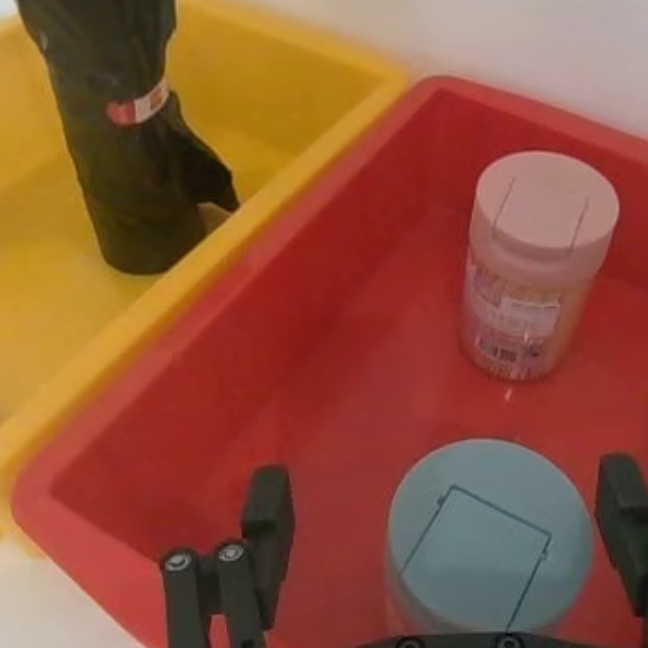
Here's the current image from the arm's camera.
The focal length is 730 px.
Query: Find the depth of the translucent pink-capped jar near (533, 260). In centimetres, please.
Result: 24.4 centimetres
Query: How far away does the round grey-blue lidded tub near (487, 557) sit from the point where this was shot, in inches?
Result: 6.6 inches
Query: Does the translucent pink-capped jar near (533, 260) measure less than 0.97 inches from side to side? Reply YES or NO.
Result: NO
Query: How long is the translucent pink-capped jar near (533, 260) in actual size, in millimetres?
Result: 90 millimetres
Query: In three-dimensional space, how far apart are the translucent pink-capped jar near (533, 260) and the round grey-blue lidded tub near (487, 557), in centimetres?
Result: 10.9 centimetres
